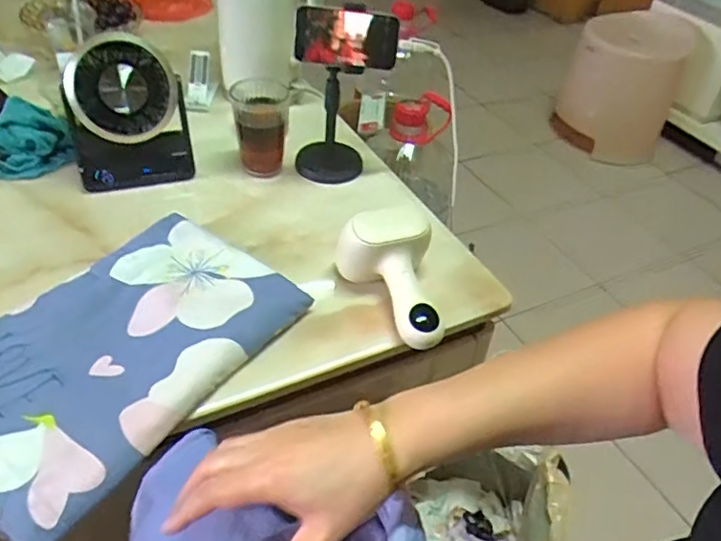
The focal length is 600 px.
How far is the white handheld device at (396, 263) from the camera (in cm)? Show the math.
Endpoints: (410, 204), (410, 348)
Physical size ≈ 17.5 cm
Size in the image = 348 − 204 = 144 px
Depth = focal length × physical size ÷ size in the image = 600 × 17.5 ÷ 144 = 72.9 cm
